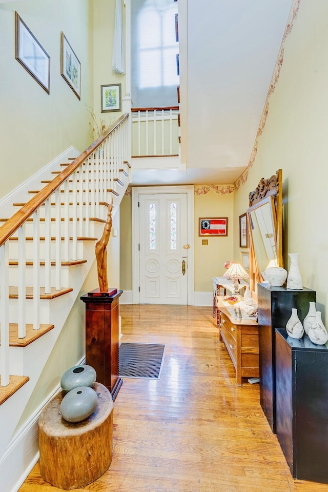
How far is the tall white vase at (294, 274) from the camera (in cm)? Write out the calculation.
Edge pixels: (294, 253), (294, 290)
Actual span ≈ 24.4 cm
Span in the image = 290 - 253 = 37 px
Focal length ≈ 230 px
Distance = focal length · actual span / span in the image = 230 · 24.4 / 37 = 151.7 cm
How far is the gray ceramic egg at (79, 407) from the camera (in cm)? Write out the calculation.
Edge pixels: (60, 404), (97, 404)
Actual span ≈ 19.7 cm
Span in the image = 97 - 60 = 37 px
Distance = focal length · actual span / span in the image = 230 · 19.7 / 37 = 122.5 cm
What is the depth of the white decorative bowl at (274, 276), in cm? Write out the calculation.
Edge pixels: (264, 276), (287, 276)
Actual span ≈ 16.5 cm
Span in the image = 287 - 264 = 23 px
Distance = focal length · actual span / span in the image = 230 · 16.5 / 23 = 165.0 cm
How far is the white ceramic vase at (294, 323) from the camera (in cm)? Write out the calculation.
Edge pixels: (291, 309), (302, 337)
Actual span ≈ 18.0 cm
Span in the image = √((302 - 291)² + (337 - 309)²) = 30 px
Distance = focal length · actual span / span in the image = 230 · 18.0 / 30 = 138.0 cm
